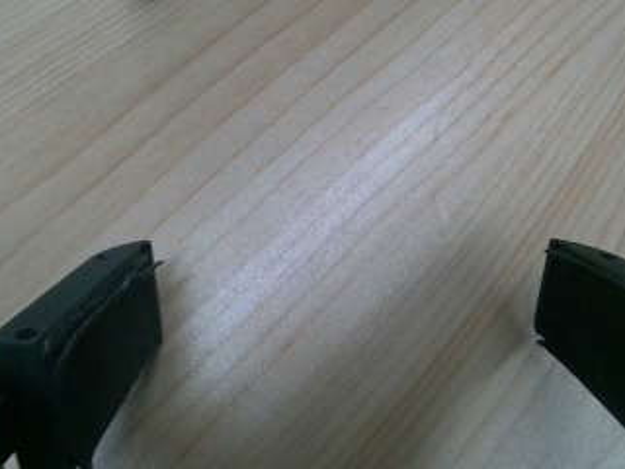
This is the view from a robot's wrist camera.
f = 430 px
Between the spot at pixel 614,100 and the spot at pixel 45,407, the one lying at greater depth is the spot at pixel 614,100.
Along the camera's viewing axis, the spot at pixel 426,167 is 11.4 cm out.
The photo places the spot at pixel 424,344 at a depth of 10.0 cm.
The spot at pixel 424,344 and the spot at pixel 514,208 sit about 4.4 cm from each other.
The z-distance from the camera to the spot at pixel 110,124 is 11.3 cm.
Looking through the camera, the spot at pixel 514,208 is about 11.2 cm away.
